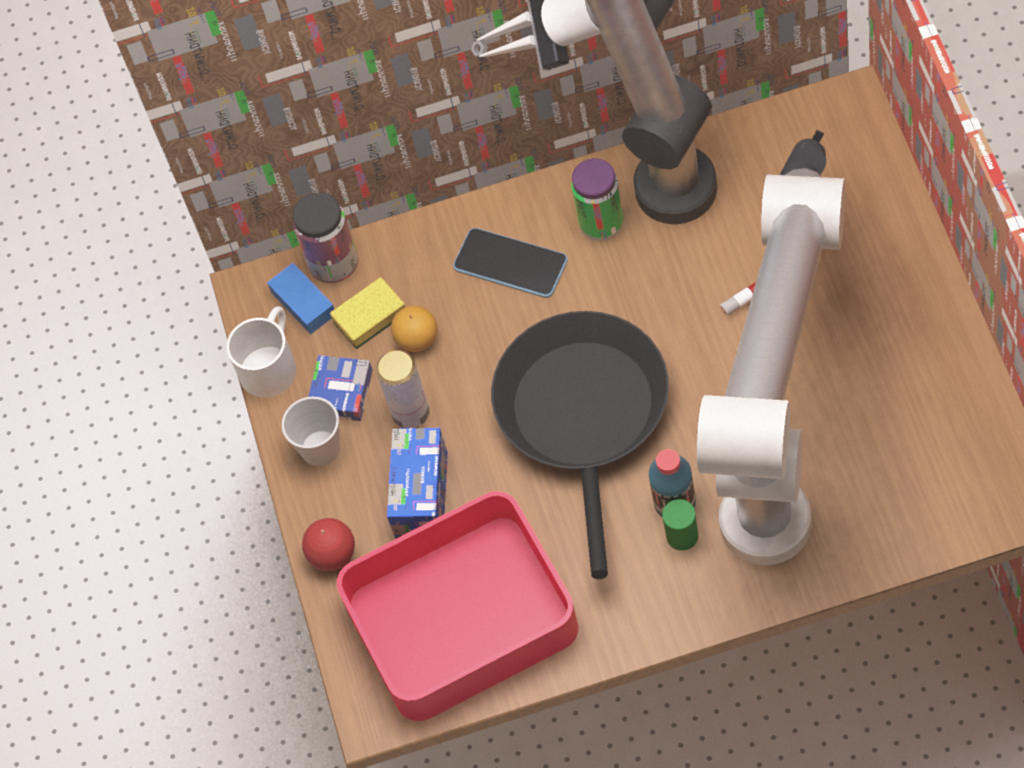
The phone near (510, 262) appears at a camera distance of 3.89 meters.
The distance from the camera to the cup near (313, 430) comes out to 3.80 meters.
Looking through the camera, the box near (342, 384) is about 3.81 meters away.
